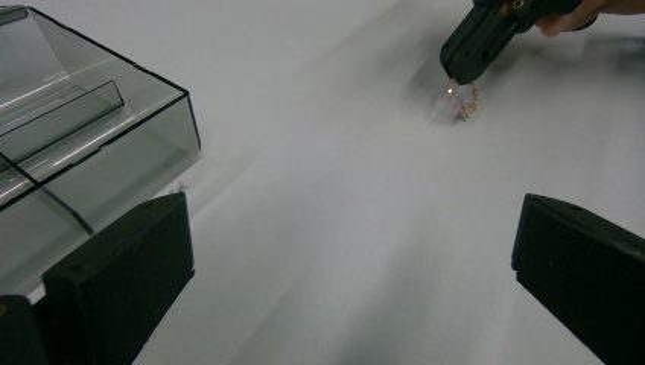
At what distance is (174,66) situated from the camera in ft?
0.77

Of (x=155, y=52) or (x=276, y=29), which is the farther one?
(x=276, y=29)

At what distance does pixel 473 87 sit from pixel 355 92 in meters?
0.09

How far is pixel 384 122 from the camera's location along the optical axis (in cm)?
21.7

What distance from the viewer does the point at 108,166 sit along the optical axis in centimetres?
13.0

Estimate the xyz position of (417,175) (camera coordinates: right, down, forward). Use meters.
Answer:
(0.055, -0.004, 0.191)

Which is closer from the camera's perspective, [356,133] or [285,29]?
[356,133]

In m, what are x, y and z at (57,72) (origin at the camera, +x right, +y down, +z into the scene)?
(-0.162, -0.067, 0.200)

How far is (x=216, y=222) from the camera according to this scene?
16.1 centimetres

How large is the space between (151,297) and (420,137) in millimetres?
181

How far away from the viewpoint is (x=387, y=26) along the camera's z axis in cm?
30.1

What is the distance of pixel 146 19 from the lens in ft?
0.89

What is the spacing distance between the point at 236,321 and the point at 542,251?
0.11 metres

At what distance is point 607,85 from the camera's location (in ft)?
0.89

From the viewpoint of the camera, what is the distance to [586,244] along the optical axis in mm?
67

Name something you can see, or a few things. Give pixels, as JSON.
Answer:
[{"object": "small pinkish beaded bracelet", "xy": [464, 108]}]

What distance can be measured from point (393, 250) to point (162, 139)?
118 millimetres

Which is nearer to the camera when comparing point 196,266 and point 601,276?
point 601,276
